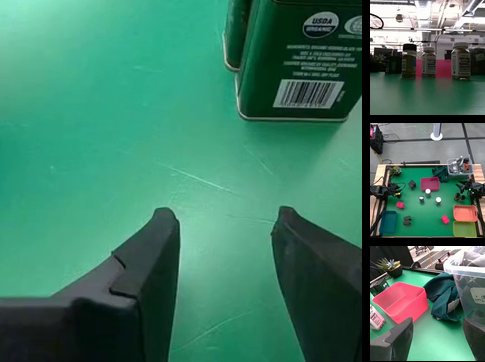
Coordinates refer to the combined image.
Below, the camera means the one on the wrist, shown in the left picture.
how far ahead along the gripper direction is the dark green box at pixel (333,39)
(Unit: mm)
Along where the gripper points, the separation between its tips and the dark green box at pixel (333,39) is 54 millimetres.
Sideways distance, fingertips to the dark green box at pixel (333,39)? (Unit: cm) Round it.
The side-to-side move that centers the gripper on the dark green box at pixel (333,39) is 5 centimetres right.
